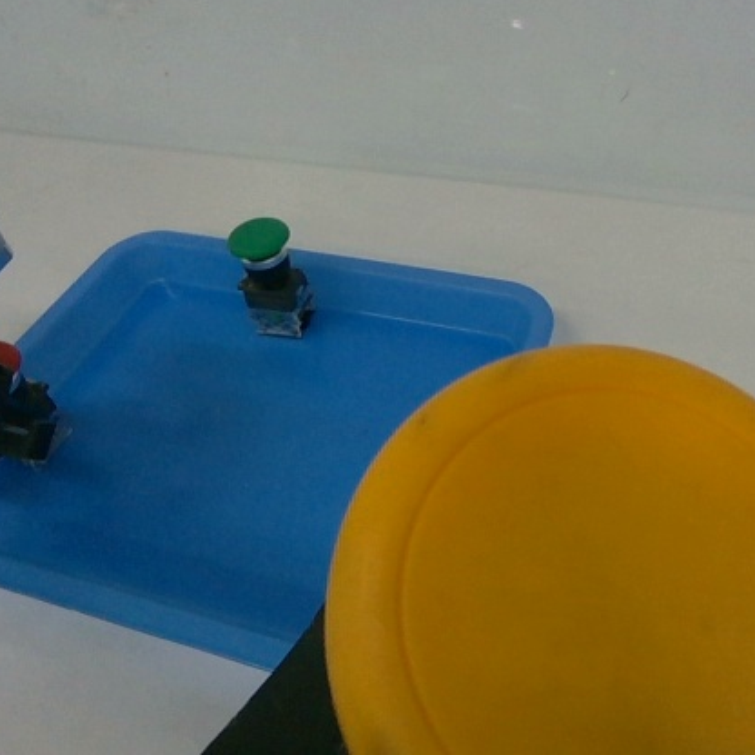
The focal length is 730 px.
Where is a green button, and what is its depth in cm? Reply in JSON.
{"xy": [260, 238], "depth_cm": 43.9}
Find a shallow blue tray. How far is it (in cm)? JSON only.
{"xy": [184, 518], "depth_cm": 39.3}
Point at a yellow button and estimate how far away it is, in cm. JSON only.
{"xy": [598, 556], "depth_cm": 6.6}
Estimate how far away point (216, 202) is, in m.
0.61
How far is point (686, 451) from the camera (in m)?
0.07
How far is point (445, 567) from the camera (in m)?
0.07
